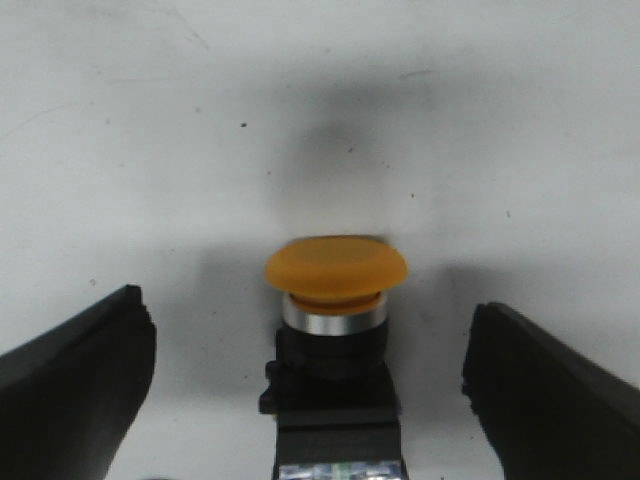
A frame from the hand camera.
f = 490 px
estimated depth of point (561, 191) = 6 inches
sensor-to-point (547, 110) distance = 6 inches
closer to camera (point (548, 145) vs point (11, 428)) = point (11, 428)
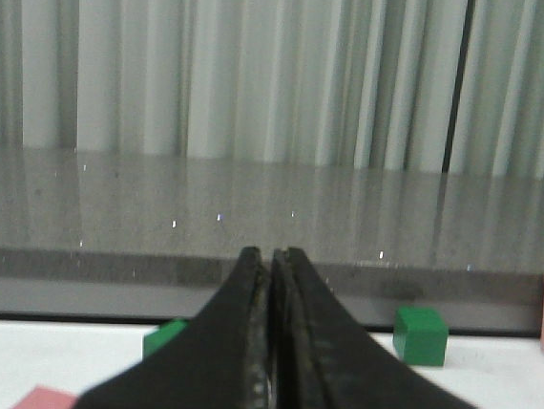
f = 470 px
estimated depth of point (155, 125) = 46 inches
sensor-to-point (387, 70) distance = 46 inches
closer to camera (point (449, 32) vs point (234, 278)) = point (234, 278)
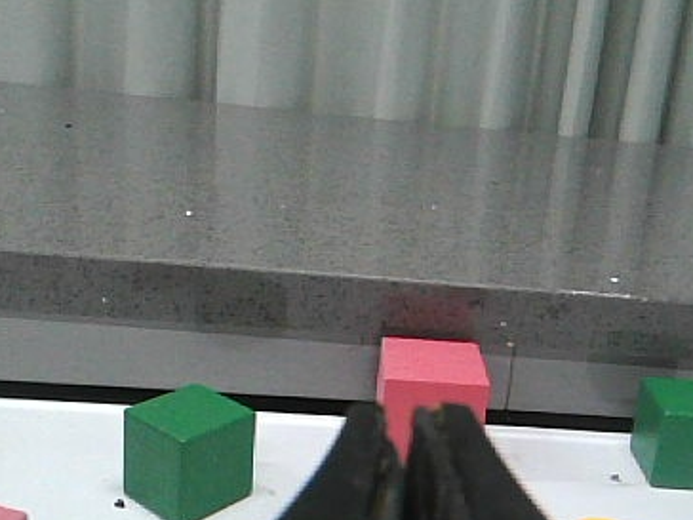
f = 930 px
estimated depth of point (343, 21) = 46 inches
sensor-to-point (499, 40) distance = 45 inches
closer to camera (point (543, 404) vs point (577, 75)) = point (543, 404)
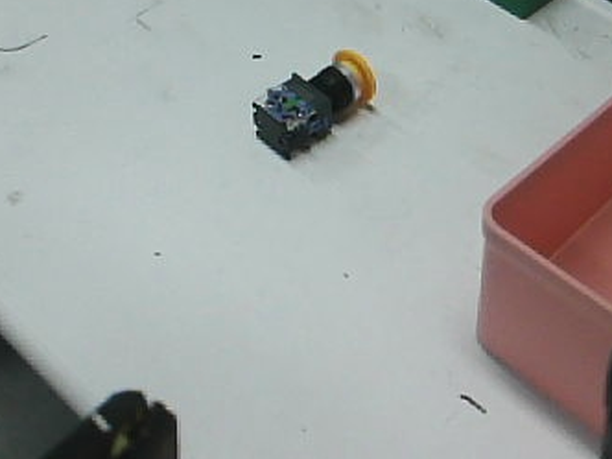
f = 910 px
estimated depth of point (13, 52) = 25 inches
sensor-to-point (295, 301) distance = 20 inches
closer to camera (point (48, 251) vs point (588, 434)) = point (588, 434)
